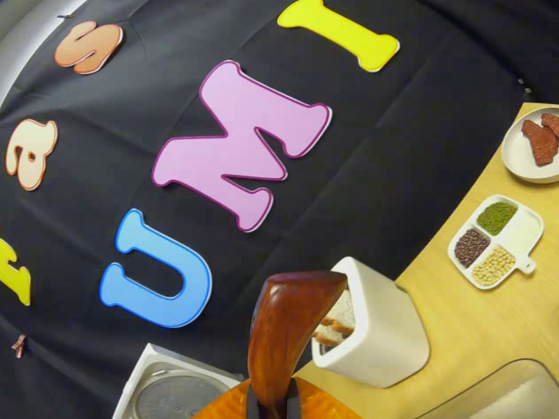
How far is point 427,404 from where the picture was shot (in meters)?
0.280

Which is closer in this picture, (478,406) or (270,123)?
(478,406)

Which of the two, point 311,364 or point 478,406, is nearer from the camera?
point 478,406

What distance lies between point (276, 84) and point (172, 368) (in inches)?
26.28

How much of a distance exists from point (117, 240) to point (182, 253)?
0.188m

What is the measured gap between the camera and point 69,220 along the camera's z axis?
626 mm

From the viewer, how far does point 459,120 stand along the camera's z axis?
56.5 centimetres

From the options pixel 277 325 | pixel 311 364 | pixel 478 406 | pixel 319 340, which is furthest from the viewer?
pixel 311 364

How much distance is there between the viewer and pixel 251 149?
0.613 m

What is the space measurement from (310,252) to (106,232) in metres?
0.532

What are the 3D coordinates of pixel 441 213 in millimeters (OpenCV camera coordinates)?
(400, -5, 622)

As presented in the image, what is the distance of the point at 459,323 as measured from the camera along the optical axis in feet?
1.133

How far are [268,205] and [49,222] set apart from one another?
0.627 meters

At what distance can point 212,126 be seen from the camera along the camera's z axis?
601 mm

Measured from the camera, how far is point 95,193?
62.7 cm

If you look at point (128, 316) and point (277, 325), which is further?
point (128, 316)

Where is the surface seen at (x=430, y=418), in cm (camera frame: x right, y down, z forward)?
(22.8, 32.7, 25.4)

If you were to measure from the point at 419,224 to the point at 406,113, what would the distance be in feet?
0.996

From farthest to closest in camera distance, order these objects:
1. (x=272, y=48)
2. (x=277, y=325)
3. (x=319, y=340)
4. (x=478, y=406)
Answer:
(x=272, y=48) → (x=319, y=340) → (x=478, y=406) → (x=277, y=325)

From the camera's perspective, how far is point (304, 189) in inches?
24.77

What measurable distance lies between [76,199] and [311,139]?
0.627 metres

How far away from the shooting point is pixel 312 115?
1.938 ft

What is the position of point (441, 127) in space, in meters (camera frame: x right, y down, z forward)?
(0.385, -0.240, 0.575)
